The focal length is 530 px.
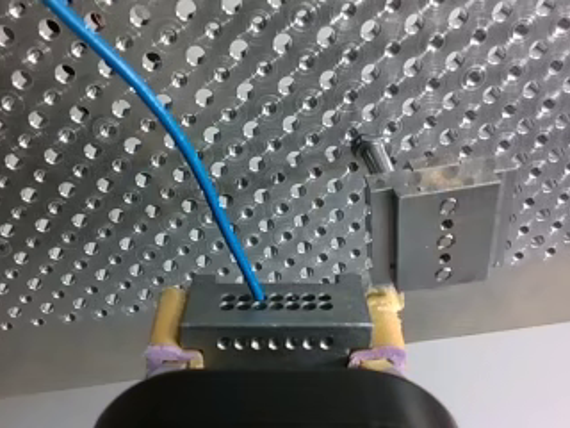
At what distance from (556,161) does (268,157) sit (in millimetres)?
158

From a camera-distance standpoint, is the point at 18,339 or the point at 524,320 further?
the point at 524,320

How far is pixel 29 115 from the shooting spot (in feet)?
0.83

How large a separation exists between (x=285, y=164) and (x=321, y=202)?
3.3cm

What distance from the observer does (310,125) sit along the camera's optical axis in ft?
0.89

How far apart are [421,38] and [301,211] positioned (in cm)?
10.7

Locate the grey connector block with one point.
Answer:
(275, 336)

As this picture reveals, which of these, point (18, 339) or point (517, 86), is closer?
point (517, 86)

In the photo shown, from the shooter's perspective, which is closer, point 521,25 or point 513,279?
point 521,25

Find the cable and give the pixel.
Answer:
(186, 152)

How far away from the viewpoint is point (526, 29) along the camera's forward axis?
25.5 cm

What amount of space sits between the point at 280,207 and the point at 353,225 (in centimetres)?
4.5

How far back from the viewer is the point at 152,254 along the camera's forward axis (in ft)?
1.02

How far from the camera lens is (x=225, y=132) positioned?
0.27 meters

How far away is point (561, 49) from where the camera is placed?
0.26 metres

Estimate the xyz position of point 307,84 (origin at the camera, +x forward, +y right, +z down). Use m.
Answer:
(0.259, 0.011, -0.062)

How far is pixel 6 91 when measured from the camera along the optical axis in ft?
0.81

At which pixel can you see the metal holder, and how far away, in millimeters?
(440,229), 169 millimeters

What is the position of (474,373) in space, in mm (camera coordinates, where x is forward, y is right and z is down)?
(412, 145, 122)

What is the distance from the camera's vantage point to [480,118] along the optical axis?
278 millimetres
